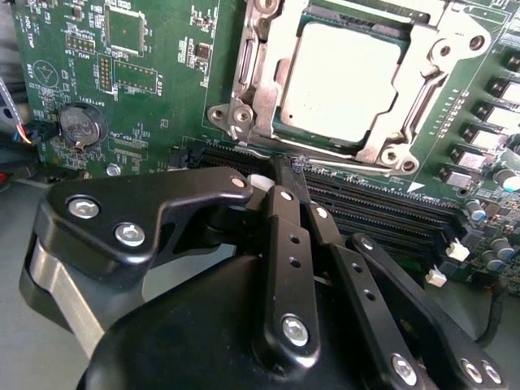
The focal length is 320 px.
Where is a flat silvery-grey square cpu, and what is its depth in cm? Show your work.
Pixel: (341, 77)
Edge pixels: (327, 136), (357, 32)
Apparent size = √((357 - 327)² + (136 - 32)²) = 108 px
Real size ≈ 4.2 cm
Depth = focal length · real size / apparent size = 320 · 4.2 / 108 = 12.4 cm
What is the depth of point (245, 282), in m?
0.079
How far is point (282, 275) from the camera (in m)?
0.076
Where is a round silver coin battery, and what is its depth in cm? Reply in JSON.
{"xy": [82, 126], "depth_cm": 15.8}
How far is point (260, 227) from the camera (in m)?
0.105
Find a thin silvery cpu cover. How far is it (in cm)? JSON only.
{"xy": [257, 77], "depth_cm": 13.4}
